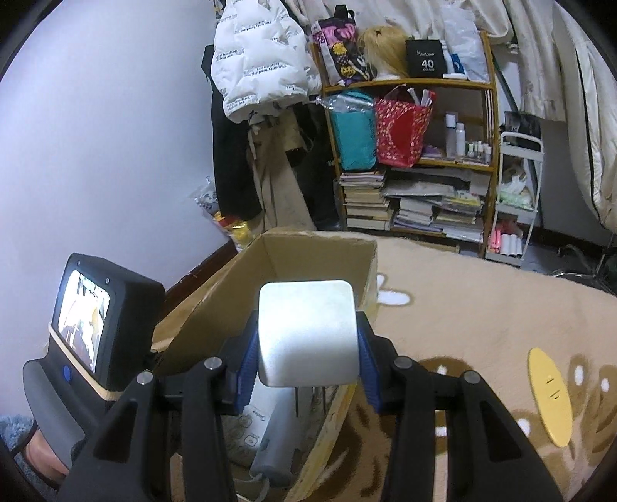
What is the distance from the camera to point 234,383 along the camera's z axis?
0.07 meters

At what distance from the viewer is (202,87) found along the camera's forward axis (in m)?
0.88

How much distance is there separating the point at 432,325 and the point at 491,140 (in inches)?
31.84

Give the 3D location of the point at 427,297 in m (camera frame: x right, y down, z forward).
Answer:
(0.159, 0.056, 0.288)

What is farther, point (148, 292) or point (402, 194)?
point (402, 194)

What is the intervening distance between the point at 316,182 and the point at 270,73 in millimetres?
597

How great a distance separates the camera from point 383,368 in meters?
0.07

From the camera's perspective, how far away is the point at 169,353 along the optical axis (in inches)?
6.63

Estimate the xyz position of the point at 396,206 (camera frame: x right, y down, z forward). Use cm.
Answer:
(38.2, -21.8, 97.1)

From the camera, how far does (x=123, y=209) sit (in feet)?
2.53

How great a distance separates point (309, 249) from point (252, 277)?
74 millimetres

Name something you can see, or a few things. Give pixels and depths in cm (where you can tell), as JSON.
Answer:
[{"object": "silvery white square block", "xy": [307, 328], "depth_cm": 9.8}, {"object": "white trolley", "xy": [517, 201]}, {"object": "cluttered wooden shelf", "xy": [417, 155], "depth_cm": 73.6}]

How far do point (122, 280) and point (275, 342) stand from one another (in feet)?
0.25

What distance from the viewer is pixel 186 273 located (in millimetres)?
1108

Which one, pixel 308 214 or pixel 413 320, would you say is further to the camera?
pixel 308 214

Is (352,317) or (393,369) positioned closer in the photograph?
(393,369)

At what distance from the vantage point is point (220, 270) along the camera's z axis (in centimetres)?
47.6

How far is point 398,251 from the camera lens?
386 millimetres
